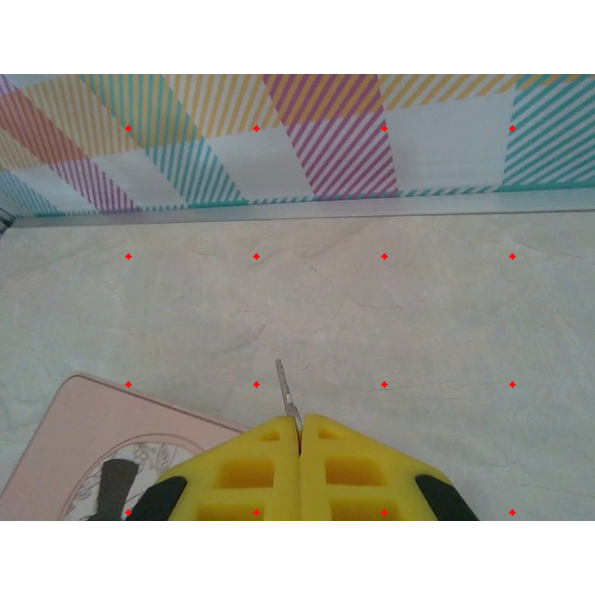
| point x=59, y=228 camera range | 541mm. |
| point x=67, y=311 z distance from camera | 439mm. |
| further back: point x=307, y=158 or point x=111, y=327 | Point x=111, y=327. |
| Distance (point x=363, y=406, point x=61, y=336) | 359mm. |
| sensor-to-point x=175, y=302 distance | 378mm. |
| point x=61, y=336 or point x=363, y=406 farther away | Point x=61, y=336. |
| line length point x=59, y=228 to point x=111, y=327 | 248mm. |
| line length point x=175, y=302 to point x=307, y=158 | 195mm. |
